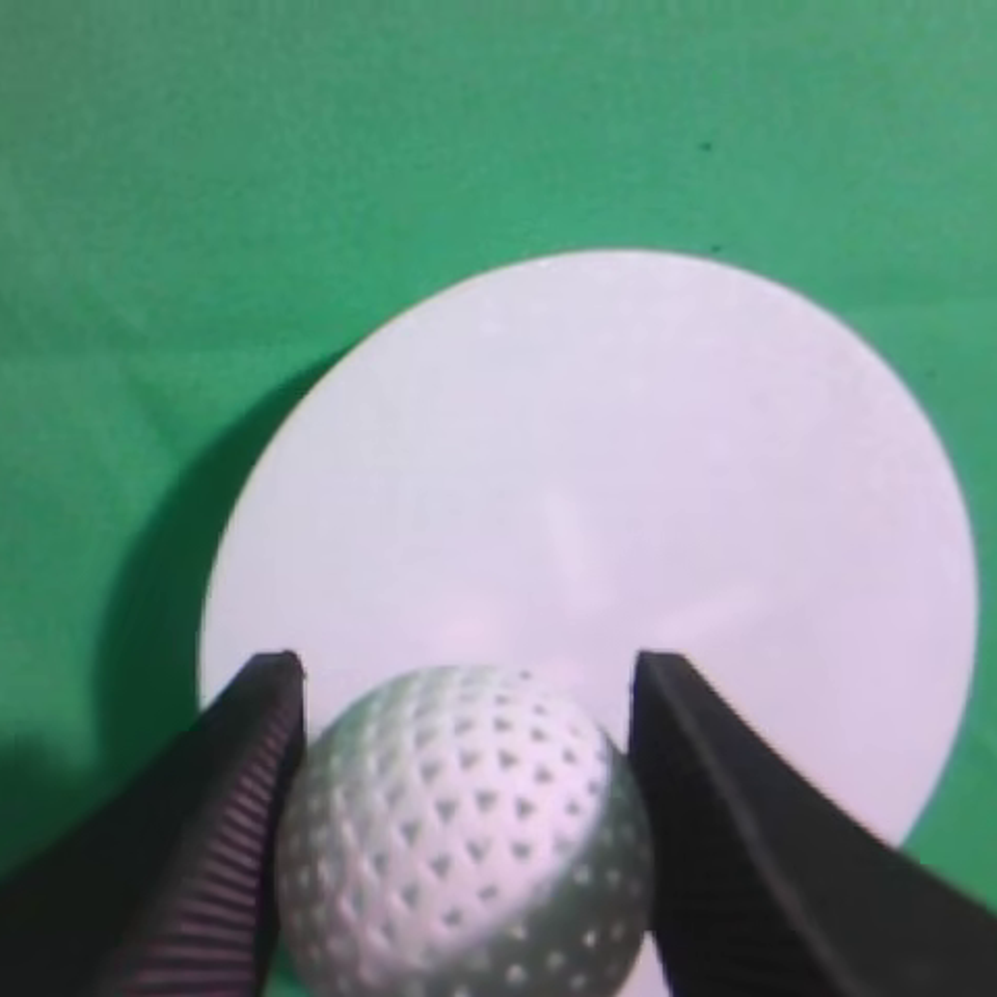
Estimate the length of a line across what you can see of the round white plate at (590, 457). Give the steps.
True size ≈ 11.1 cm
Edges: (268, 449), (974, 585)
Apparent size = √((974 - 268)² + (585 - 449)²) = 719 px
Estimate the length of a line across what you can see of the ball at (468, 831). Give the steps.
True size ≈ 3.5 cm
Edges: (279, 831), (649, 831)
Apparent size = 649 - 279 = 370 px
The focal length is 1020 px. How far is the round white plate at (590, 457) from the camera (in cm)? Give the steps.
Depth = focal length × true size / apparent size = 1020 × 11.1 / 719 = 15.7 cm
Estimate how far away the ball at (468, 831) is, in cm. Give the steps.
Depth = focal length × true size / apparent size = 1020 × 3.5 / 370 = 9.6 cm
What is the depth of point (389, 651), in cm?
15.7
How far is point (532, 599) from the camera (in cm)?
15.8
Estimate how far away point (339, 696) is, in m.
0.157
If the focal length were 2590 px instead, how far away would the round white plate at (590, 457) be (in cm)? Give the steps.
Depth = focal length × true size / apparent size = 2590 × 11.1 / 719 = 40.0 cm
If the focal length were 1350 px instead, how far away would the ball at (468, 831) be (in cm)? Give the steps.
Depth = focal length × true size / apparent size = 1350 × 3.5 / 370 = 12.8 cm
